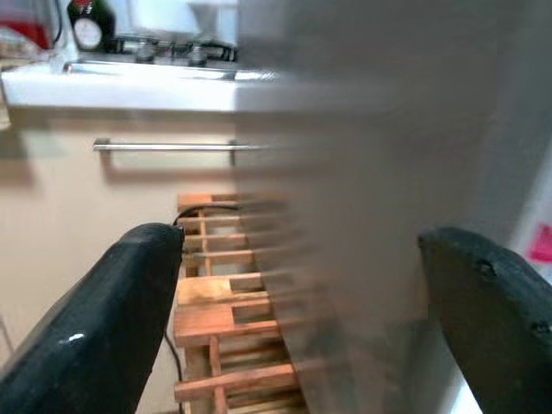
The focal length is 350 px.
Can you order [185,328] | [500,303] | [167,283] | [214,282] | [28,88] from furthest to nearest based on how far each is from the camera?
1. [28,88]
2. [214,282]
3. [185,328]
4. [167,283]
5. [500,303]

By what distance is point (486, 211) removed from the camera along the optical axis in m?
0.09

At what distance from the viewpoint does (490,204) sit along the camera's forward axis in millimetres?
91

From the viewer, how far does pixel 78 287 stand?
0.07 m

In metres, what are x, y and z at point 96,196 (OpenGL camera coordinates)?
(-0.261, 0.011, -0.518)

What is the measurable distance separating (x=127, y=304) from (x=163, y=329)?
0.080 ft

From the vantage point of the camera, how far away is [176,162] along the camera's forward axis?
52.2 cm

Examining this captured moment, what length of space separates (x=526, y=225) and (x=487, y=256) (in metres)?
0.02

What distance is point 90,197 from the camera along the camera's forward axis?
20.33 inches

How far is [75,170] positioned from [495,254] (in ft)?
1.76

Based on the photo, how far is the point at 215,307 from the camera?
1.040 ft

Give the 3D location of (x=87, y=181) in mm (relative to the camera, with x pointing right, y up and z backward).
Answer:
(-267, 31, -506)

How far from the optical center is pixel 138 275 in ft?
0.23

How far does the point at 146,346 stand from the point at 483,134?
9.8 cm

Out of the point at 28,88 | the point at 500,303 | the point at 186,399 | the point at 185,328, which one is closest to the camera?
the point at 500,303

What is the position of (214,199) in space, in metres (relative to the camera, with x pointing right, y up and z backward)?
(-0.091, 0.006, -0.544)

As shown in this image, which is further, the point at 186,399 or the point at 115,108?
the point at 115,108

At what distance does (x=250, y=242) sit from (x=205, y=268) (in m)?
0.06

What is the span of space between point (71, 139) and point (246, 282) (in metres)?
0.32

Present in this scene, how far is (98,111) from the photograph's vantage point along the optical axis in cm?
46.4

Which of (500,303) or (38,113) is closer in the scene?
(500,303)

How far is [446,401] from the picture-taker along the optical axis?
0.360 feet

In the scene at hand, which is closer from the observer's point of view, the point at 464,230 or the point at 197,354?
the point at 464,230
